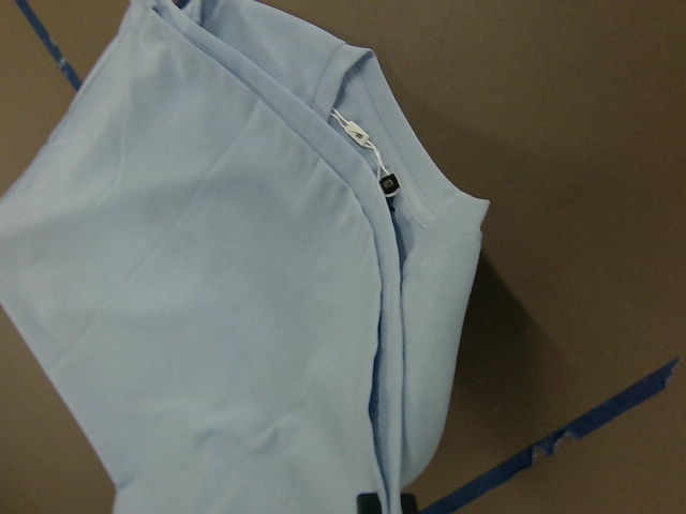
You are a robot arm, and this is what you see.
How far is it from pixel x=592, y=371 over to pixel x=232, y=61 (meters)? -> About 0.300 meters.
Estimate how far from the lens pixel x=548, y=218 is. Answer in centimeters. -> Somewhere near 28.0 centimeters.
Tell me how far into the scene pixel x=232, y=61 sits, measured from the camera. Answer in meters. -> Approximately 0.343 meters.
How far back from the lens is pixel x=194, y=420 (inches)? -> Somewhere near 13.5 inches.
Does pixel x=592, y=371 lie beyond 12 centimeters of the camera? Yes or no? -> Yes
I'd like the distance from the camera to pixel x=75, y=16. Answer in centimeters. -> 41.4 centimeters or so.
